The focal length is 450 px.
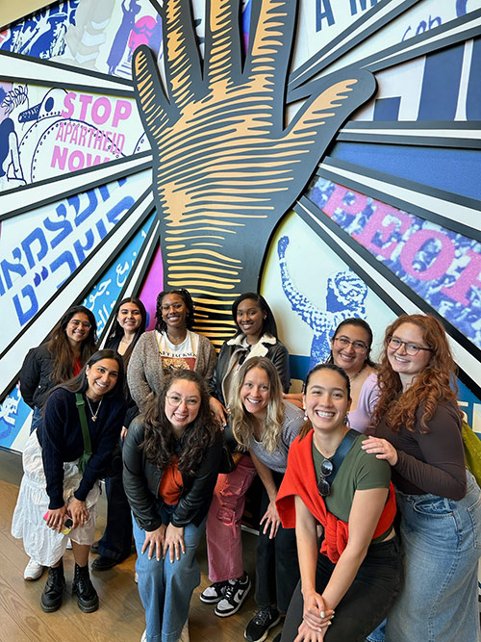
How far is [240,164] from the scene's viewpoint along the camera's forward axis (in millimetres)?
2773

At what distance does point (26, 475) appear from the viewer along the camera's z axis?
7.07 ft

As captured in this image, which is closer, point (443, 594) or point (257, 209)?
point (443, 594)

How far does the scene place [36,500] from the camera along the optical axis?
2090 mm

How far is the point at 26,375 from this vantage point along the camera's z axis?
2.79m

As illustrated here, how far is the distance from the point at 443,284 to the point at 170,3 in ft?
8.61

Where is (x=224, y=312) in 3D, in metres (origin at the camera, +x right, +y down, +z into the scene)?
(-0.10, -0.06, 2.83)

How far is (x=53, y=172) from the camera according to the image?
12.6ft

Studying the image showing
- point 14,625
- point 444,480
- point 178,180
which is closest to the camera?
point 444,480

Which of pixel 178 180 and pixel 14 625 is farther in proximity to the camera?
pixel 178 180

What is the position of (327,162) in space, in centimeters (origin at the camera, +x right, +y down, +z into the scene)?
(48, -87, 244)

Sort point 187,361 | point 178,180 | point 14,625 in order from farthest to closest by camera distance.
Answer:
point 178,180, point 187,361, point 14,625

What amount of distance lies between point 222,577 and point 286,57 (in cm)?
278

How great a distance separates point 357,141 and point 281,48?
0.77 meters

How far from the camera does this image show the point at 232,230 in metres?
2.82

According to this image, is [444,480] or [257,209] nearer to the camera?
[444,480]

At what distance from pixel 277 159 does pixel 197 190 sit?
62cm

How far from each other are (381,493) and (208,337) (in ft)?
5.78

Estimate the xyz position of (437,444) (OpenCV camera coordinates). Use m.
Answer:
(0.58, 0.36, 1.32)

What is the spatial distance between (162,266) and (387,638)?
2468 mm

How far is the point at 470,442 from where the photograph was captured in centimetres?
146

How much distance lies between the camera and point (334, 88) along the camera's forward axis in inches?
94.3

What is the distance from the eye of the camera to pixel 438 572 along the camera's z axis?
53.1 inches
